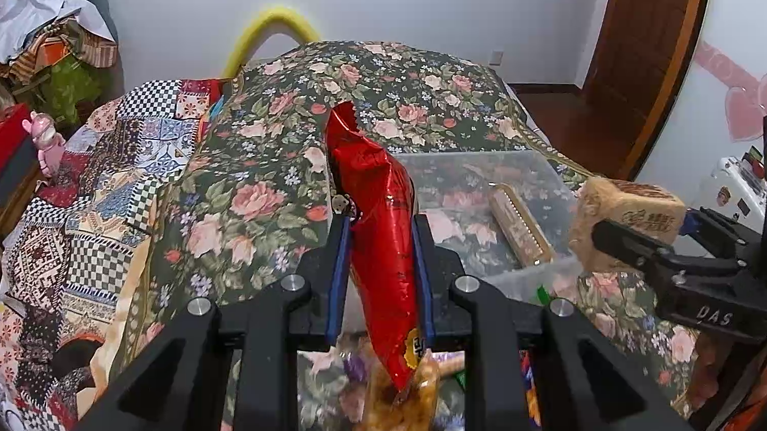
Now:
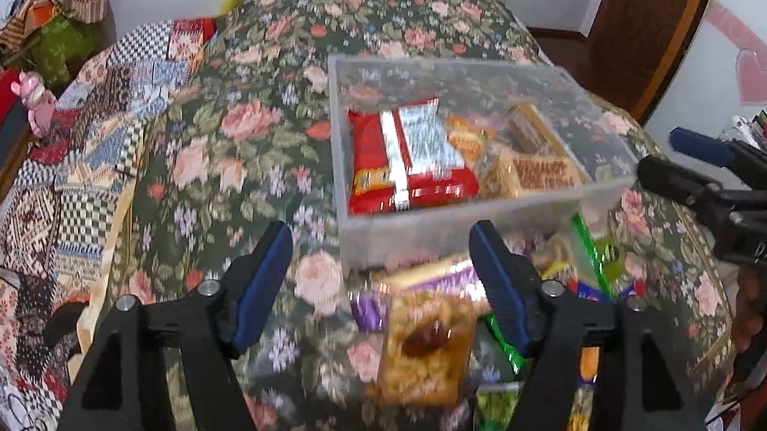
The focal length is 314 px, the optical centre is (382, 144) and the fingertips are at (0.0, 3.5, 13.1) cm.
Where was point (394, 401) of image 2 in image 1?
out of view
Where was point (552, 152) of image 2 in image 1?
[526, 228]
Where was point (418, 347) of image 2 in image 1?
[393, 396]
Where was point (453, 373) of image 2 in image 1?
[424, 417]
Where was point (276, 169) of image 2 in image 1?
[281, 248]
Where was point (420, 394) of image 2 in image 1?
out of view
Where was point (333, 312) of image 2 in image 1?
[328, 367]
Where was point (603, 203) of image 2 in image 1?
[574, 272]
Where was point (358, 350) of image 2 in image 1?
[348, 398]
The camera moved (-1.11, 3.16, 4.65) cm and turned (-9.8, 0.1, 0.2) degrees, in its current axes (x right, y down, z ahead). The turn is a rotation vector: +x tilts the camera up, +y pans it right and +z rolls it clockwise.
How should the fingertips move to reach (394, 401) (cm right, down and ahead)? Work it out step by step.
Same point in image 1: out of view, so can't triangulate
Depth by eye ~ 13.3 cm
Right of the camera ~ 0.7 cm
Down from the camera ~ 14.5 cm
Offset = (right, down, depth) - fingertips = (0.7, 14.5, 13.3) - (0.0, 3.5, 13.1) = (0.7, 11.0, 0.2) cm
Between the fingers? no
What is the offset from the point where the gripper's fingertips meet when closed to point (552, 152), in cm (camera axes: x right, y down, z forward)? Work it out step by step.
Same point in image 1: (526, 228)
Lens distortion: too large to triangulate
Depth by eye ~ 26.6 cm
Right of the camera ~ 16.1 cm
Down from the camera ~ 0.7 cm
Offset = (right, down, depth) - fingertips = (16.1, 0.7, 26.6) - (0.0, 3.5, 13.1) = (16.1, -2.8, 13.5) cm
Between the fingers? no
